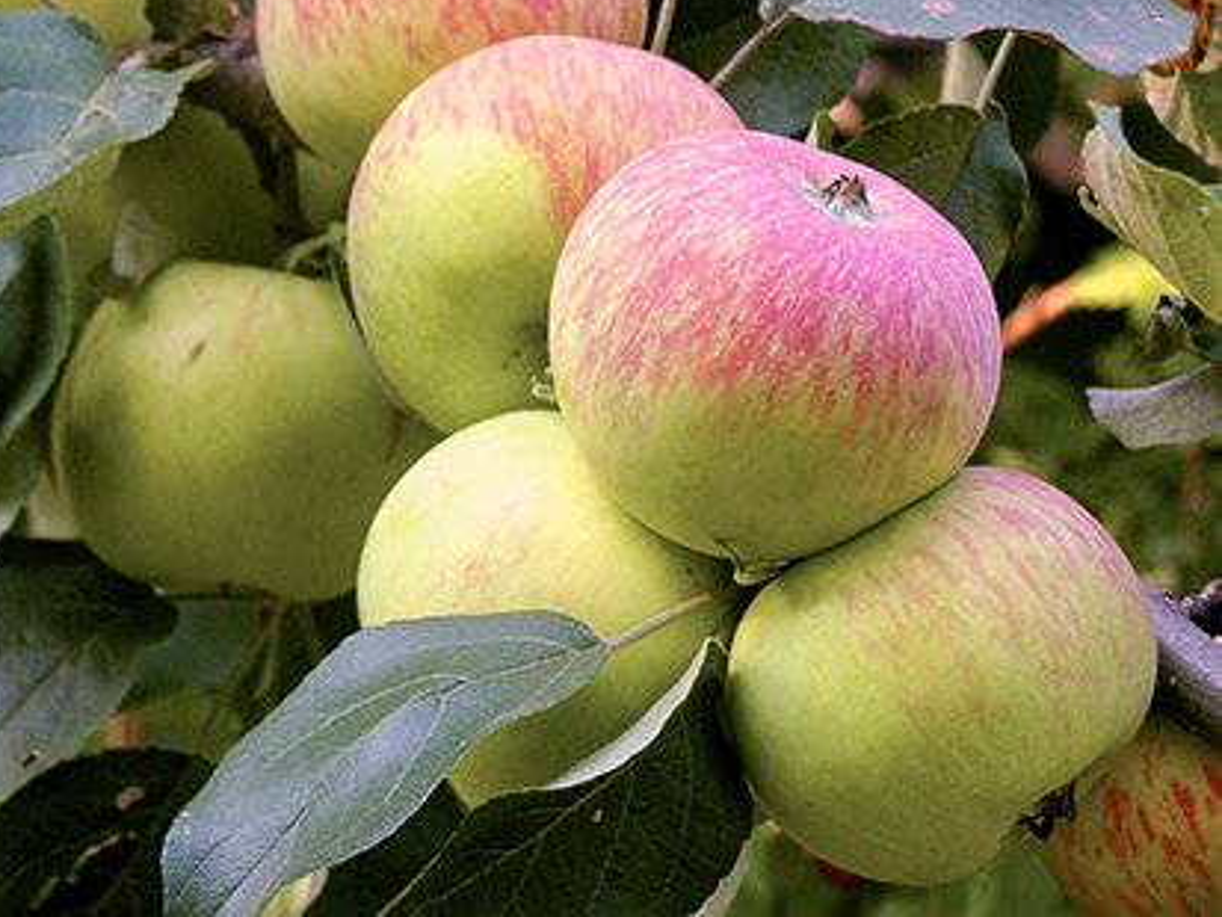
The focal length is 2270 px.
Measured from the camera, the apple at (770, 344) is 14.3 inches away.
The span of the apple at (770, 344) from edge to edge is 2.9 inches.
The green apple at (942, 678) is roughly 2.8 inches across.
The camera is separated from the green apple at (942, 678) by 14.3 inches.
In the real scene, the apple at (770, 344) and the green apple at (942, 678) are separated by 2.4 inches, point to point.
